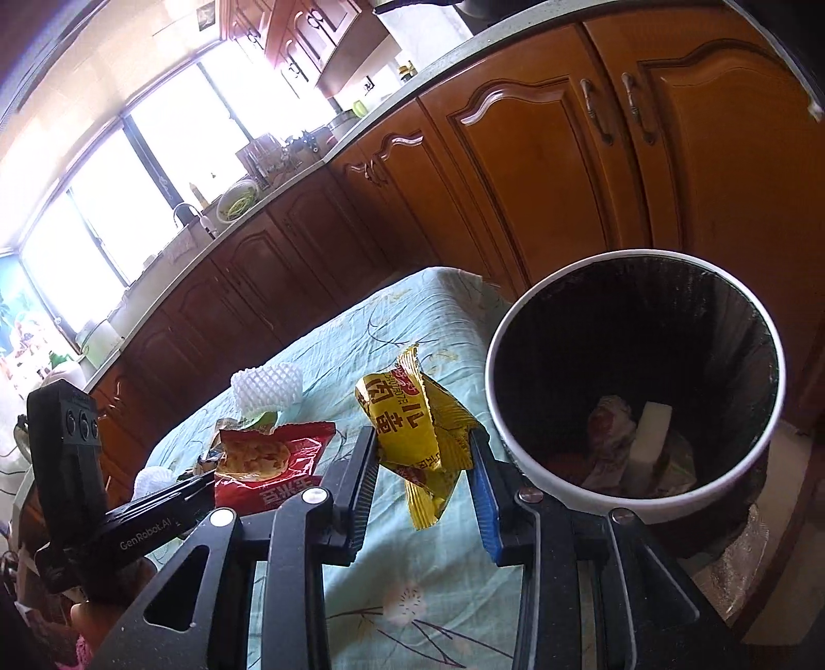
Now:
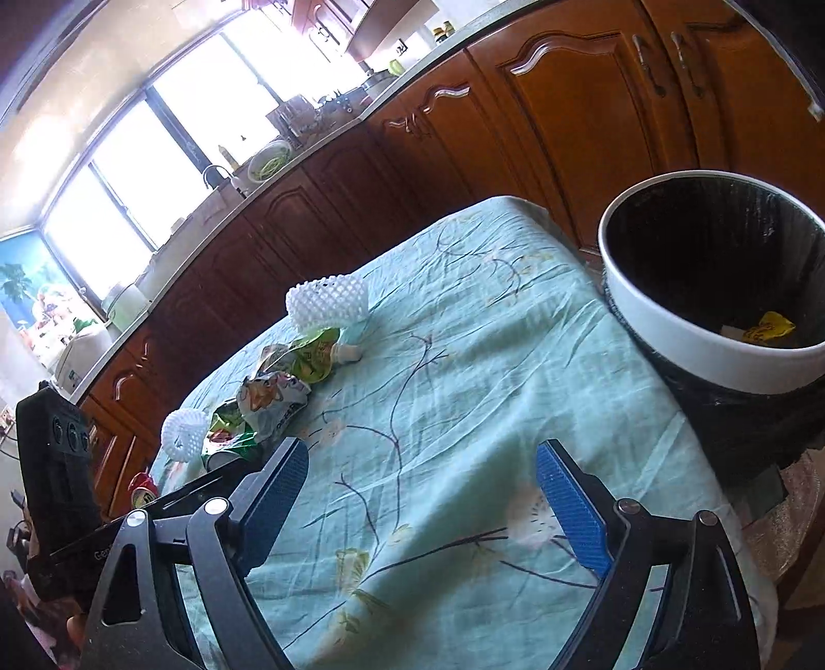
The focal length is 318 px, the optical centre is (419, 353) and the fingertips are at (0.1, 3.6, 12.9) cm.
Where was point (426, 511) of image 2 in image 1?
[326, 587]
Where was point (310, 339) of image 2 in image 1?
[252, 421]
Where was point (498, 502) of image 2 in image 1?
[378, 586]
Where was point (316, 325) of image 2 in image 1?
[256, 410]
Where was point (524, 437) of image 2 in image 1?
[396, 543]
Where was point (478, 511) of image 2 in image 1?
[365, 590]
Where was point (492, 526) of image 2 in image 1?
[373, 604]
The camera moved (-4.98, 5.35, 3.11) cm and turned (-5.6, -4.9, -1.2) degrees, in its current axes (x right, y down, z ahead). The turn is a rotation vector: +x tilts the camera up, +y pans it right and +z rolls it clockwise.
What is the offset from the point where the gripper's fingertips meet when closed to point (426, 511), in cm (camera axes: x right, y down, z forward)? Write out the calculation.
In image 1: (326, 587)
Lens distortion: too large to triangulate
Depth by eye ≈ 13.3 cm
Right of the camera ≈ 0.3 cm
Down from the camera ≈ 7.2 cm
From the fingertips = (right, down, depth) - fingertips = (0.3, 7.2, 13.3) - (0.1, 3.6, 12.9) = (0.2, 3.6, 0.4) cm
Is that point where the fingertips would close? no
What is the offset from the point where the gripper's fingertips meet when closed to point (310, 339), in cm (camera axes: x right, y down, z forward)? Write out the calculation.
In image 1: (252, 421)
Lens distortion: too large to triangulate
Depth by eye ≈ 31.0 cm
Right of the camera ≈ -11.0 cm
Down from the camera ≈ -1.5 cm
From the fingertips = (right, down, depth) - fingertips = (-11.0, -1.5, 31.0) - (0.1, 3.6, 12.9) = (-11.1, -5.1, 18.1) cm
Is that point where the fingertips would close? no
